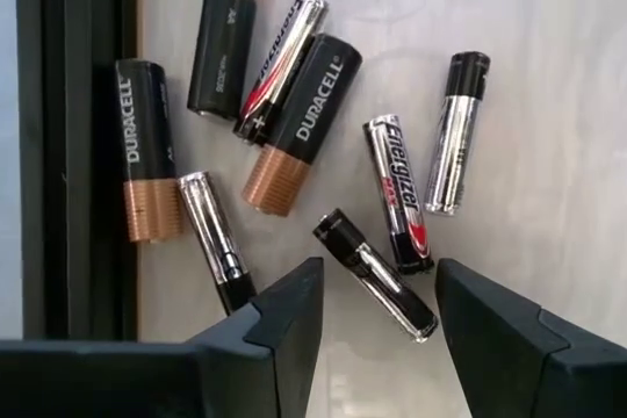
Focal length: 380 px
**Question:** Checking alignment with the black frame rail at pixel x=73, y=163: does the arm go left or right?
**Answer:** left

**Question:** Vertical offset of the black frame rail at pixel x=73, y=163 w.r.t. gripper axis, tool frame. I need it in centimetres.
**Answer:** up by 3.4

